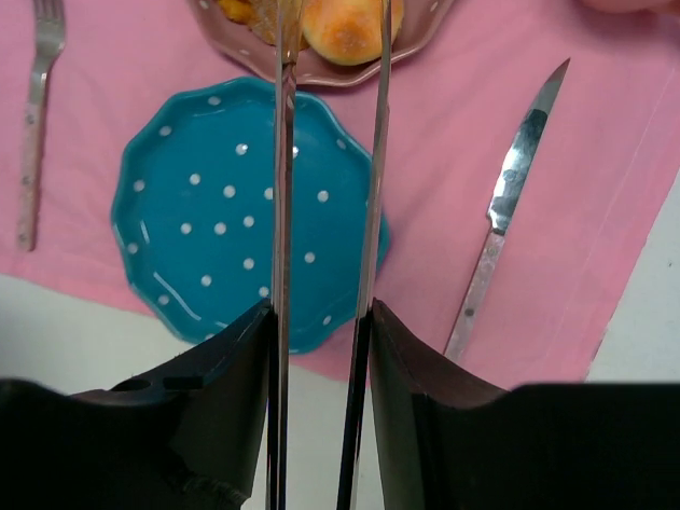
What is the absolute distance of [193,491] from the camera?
70mm

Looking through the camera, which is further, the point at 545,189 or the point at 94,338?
the point at 94,338

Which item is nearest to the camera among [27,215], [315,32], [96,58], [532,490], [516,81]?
[532,490]

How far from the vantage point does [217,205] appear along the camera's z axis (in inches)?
12.02

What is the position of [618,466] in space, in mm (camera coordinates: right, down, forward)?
(20, 15, 30)

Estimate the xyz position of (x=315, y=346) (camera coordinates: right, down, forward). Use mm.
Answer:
(-18, 65, 299)

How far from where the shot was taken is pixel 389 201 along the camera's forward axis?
295 mm

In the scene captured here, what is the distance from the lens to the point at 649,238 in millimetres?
281

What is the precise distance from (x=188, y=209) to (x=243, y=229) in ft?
0.142

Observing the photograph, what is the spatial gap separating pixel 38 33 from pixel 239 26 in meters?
0.152

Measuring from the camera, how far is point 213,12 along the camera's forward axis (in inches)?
10.94

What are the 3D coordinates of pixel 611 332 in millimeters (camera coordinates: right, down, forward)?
(193, 55, 295)

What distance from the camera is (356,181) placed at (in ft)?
0.944

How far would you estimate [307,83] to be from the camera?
27.0 cm

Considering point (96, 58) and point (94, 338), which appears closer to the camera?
point (96, 58)

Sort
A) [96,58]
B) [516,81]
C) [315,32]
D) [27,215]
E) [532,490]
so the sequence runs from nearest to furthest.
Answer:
[532,490] → [315,32] → [516,81] → [96,58] → [27,215]

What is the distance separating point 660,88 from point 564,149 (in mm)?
64

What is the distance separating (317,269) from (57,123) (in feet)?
0.731

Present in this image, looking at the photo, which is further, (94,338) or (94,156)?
(94,338)

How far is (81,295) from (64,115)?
0.139 m

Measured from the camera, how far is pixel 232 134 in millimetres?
294

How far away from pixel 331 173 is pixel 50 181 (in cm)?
22.0

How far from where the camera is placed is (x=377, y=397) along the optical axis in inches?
4.36
